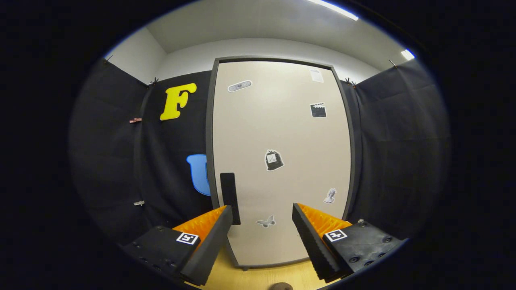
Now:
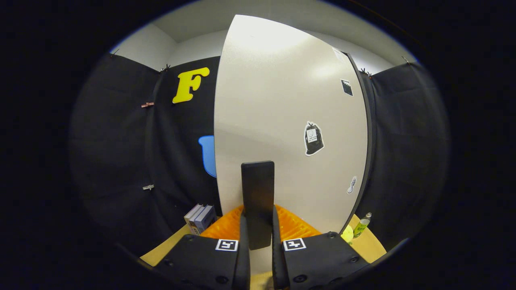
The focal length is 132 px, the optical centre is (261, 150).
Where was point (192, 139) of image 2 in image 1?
[180, 157]
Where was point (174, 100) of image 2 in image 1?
[161, 117]
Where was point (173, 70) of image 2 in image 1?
[161, 84]
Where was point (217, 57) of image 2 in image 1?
[204, 73]
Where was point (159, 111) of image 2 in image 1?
[147, 128]
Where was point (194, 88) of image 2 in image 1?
[181, 105]
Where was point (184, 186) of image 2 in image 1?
[174, 203]
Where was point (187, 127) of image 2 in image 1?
[175, 145]
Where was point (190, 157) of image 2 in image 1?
[179, 175]
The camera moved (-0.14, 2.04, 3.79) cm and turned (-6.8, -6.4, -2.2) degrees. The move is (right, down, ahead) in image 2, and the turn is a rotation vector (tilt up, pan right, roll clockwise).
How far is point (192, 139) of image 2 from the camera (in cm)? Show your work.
Same point in image 1: (180, 157)
Lens distortion: too large to triangulate
Estimated depth ≈ 73.4 cm
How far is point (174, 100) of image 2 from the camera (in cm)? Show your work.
Same point in image 1: (161, 117)
Lens distortion: too large to triangulate
Estimated depth ≈ 70.6 cm
